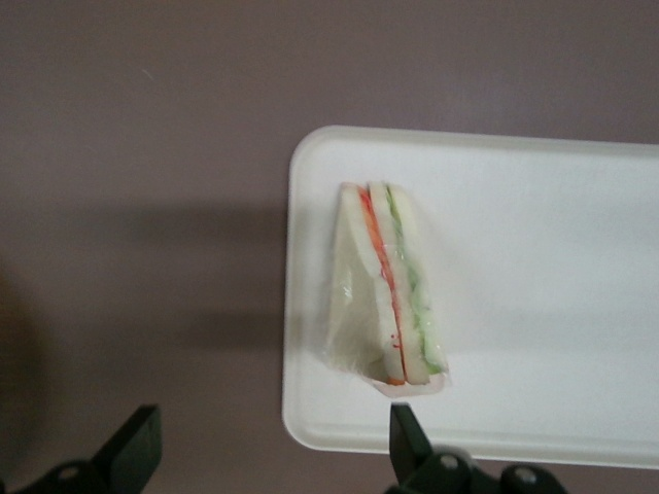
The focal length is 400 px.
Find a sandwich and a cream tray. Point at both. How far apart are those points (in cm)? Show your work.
Sandwich: pixel (385, 300), depth ≈ 30.9 cm
Cream tray: pixel (534, 310), depth ≈ 31.6 cm
Offset across the image ≈ 12.0 cm
Depth offset = 31.6 − 30.9 = 0.7 cm
Distance = √(offset across the image² + depth offset²) = √(12.0² + 0.7²) = 12.0 cm
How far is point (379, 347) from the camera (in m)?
0.31
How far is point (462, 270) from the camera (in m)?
0.31
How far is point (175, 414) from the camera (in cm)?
33.9
